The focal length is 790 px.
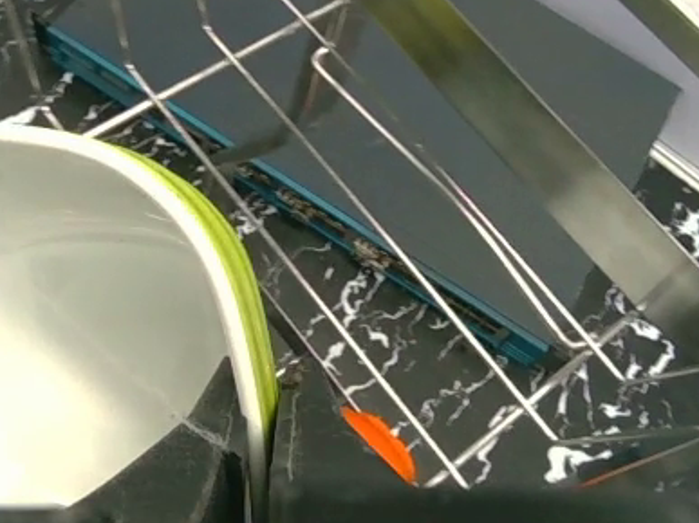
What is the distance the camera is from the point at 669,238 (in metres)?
0.21

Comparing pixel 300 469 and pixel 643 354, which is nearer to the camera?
pixel 300 469

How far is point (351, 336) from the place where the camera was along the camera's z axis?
1.897 feet

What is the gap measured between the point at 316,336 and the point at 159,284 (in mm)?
428

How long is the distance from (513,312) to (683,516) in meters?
0.54

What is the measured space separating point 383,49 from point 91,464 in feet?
1.74

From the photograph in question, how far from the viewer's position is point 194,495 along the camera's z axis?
0.08m

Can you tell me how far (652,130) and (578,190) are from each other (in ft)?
1.59

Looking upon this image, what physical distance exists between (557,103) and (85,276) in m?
0.57

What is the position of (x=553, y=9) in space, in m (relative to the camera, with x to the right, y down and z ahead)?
(0.178, -0.221, 0.702)

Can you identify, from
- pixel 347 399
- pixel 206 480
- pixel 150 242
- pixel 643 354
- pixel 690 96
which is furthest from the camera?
pixel 690 96

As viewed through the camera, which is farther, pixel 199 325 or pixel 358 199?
pixel 358 199

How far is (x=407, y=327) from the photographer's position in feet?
1.94

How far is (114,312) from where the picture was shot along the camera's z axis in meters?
0.15

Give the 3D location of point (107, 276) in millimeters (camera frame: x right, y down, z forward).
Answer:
(-47, 3, 150)

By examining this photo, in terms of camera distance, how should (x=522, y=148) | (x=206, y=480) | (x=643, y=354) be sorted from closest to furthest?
(x=206, y=480) < (x=522, y=148) < (x=643, y=354)

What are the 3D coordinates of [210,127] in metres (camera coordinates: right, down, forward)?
(-0.104, -0.099, 0.579)

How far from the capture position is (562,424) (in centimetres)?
58.4

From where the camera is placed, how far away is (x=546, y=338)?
56.1cm

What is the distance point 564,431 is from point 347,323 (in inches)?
7.04

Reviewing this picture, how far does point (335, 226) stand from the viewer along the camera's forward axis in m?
0.58

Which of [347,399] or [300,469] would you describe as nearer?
[300,469]

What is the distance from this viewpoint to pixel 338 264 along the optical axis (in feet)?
1.97
